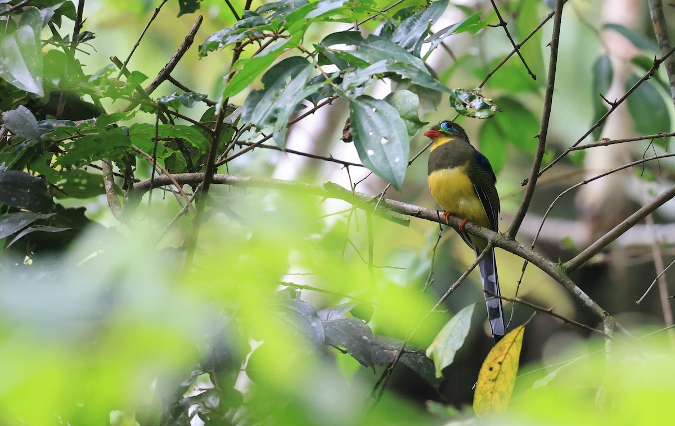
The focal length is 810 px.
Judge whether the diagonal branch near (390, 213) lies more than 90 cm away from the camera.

Yep.

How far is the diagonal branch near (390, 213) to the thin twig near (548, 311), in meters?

About 0.373 m.

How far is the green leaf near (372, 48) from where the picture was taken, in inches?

It's about 38.6 in away.

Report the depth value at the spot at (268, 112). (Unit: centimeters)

I'd estimate 95.0 cm.

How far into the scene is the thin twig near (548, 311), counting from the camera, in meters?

1.031 m.

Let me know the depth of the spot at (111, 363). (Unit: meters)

It's roughly 0.758 m from the lens.

